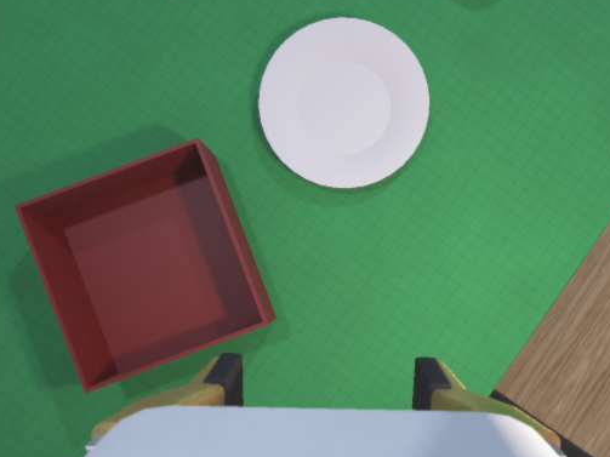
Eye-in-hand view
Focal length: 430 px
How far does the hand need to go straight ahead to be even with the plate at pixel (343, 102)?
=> Approx. 34.4 cm.
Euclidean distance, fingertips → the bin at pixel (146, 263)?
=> Approx. 36.6 cm.
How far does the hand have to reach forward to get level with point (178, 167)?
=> Approx. 31.8 cm.
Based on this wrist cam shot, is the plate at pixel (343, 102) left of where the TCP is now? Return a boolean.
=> False
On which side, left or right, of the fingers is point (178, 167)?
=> Left.
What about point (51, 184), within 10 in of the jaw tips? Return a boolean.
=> False
